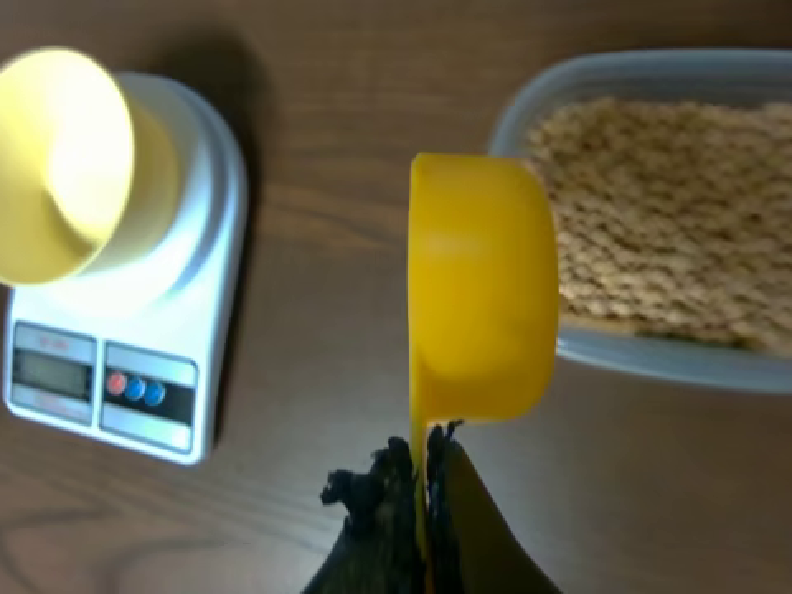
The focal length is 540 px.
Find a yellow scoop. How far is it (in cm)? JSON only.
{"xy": [484, 289], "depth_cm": 9.6}
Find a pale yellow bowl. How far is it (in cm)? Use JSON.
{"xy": [63, 162], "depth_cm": 29.8}
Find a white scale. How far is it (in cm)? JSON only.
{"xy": [114, 347], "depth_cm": 31.7}
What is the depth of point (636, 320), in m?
0.208
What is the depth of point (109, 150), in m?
0.290
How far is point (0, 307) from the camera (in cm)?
36.8
